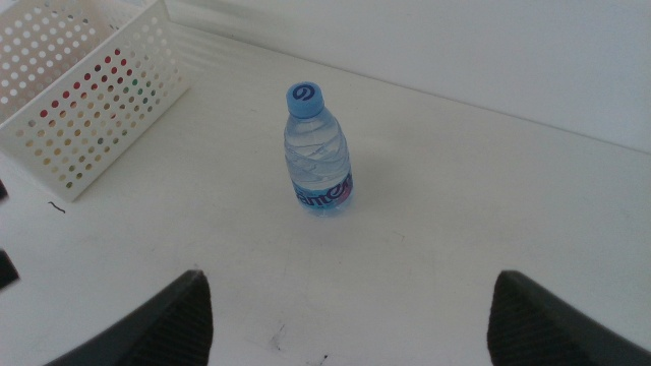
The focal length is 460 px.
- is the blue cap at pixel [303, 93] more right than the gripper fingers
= No.
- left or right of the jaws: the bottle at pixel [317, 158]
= left
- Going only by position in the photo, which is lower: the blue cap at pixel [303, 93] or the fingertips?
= The fingertips.
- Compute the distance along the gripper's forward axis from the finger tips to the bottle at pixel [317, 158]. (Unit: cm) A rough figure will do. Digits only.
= 32
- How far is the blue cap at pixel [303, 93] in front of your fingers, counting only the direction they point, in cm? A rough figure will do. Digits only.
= 30
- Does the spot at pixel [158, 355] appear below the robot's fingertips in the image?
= Yes.
